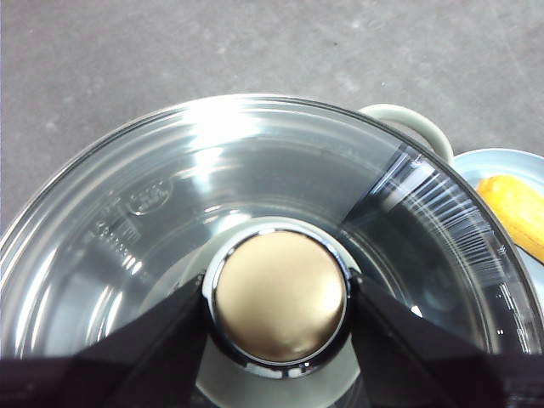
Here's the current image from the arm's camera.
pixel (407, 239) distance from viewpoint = 21.7 centimetres
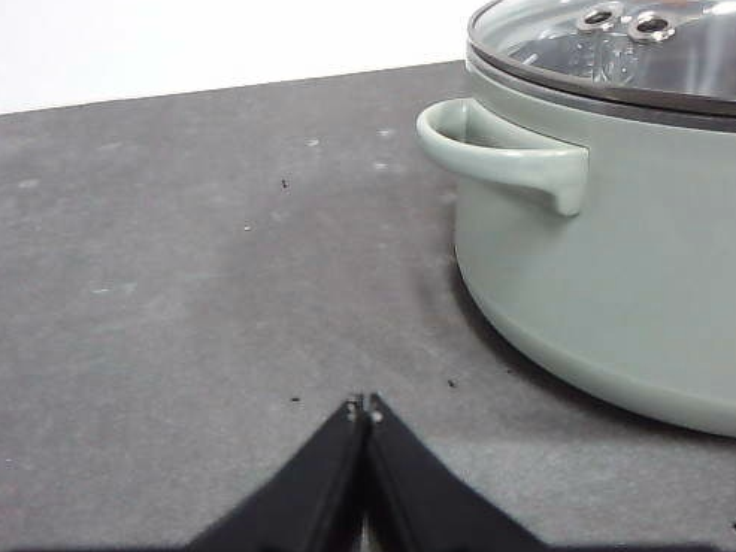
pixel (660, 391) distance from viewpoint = 25.2 centimetres
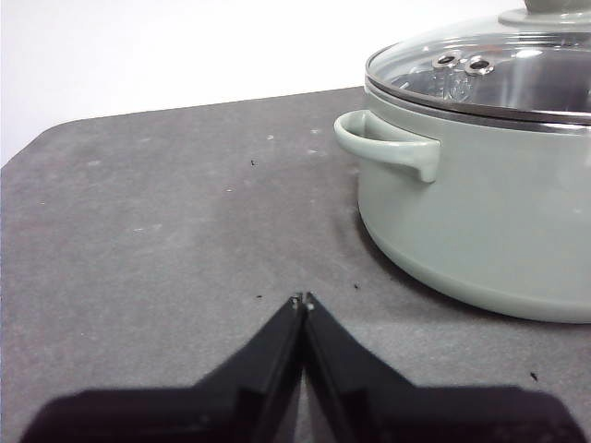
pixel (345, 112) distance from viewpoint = 64.2 centimetres
